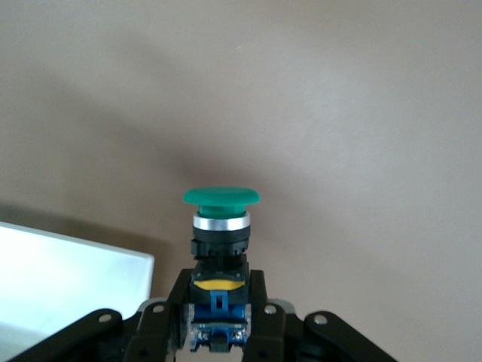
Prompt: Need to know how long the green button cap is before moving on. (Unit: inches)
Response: Roughly 1.3 inches.

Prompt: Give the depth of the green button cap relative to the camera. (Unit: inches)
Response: The depth is 5.3 inches.

